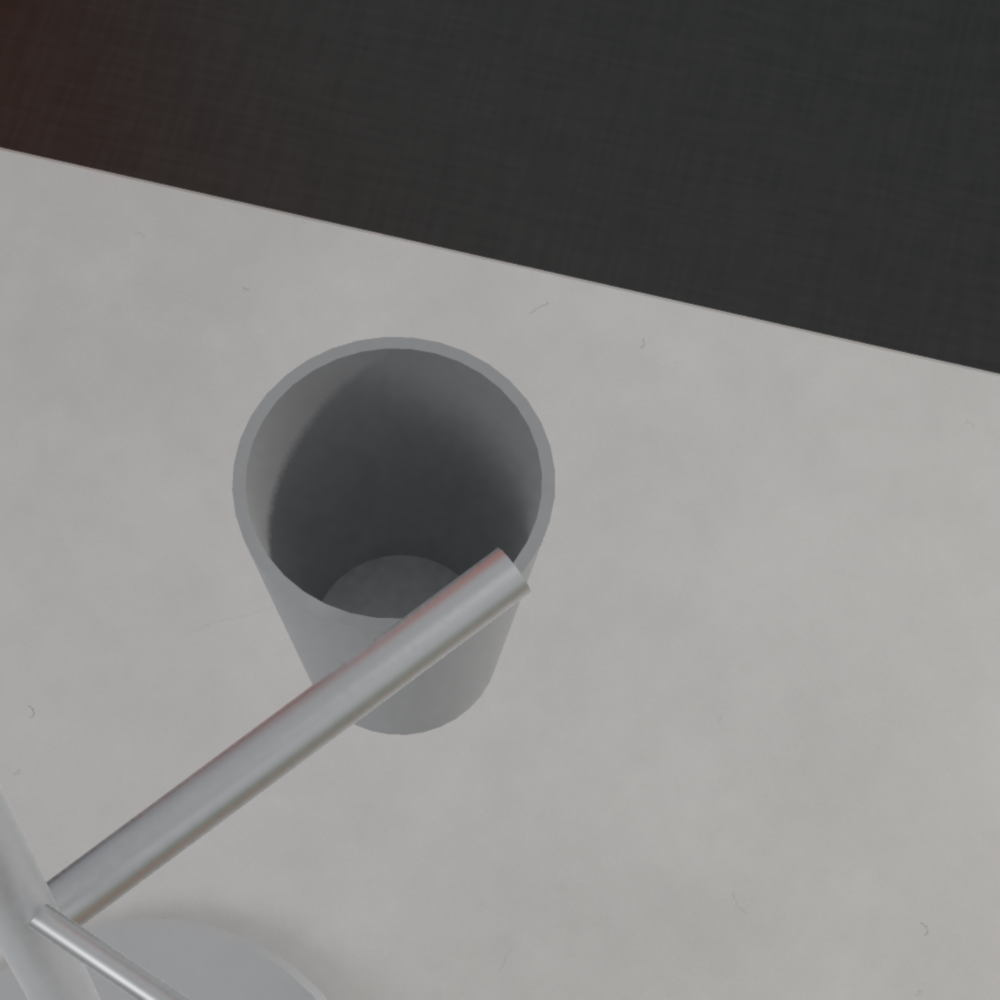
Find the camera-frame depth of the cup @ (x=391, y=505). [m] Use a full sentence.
By my estimate, the cup @ (x=391, y=505) is 0.709 m from the camera.
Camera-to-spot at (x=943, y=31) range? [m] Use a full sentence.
In this image, the depth of the spot at (x=943, y=31) is roughly 1.756 m.
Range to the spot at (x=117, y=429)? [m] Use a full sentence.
The camera sees the spot at (x=117, y=429) at a depth of 0.928 m.
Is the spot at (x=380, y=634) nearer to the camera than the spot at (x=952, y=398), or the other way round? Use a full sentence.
The spot at (x=952, y=398) and the spot at (x=380, y=634) differ in depth, and the closer of them is the spot at (x=380, y=634).
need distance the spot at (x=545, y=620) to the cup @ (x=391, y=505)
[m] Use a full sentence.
Going straight from the spot at (x=545, y=620) to the cup @ (x=391, y=505) covers 0.203 m.
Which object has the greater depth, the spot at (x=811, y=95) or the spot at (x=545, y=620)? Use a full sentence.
Seen from the camera, of the spot at (x=811, y=95) and the spot at (x=545, y=620) the further one is the spot at (x=811, y=95).
